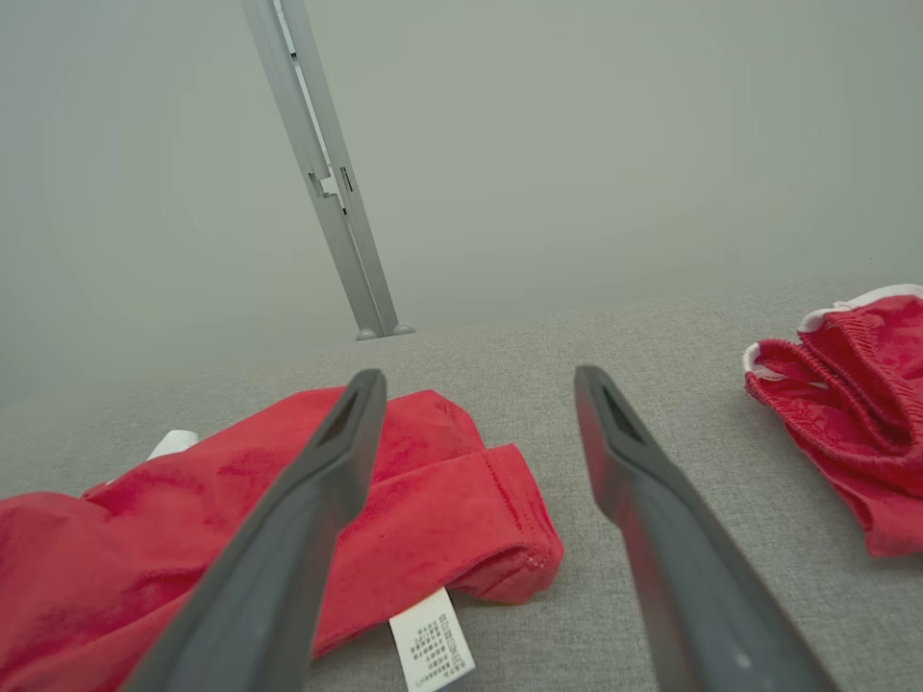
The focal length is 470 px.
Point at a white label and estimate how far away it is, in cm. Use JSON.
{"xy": [435, 654], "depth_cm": 17.7}
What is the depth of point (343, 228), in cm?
74.5
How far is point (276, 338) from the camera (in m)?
0.855
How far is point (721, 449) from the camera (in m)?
0.262
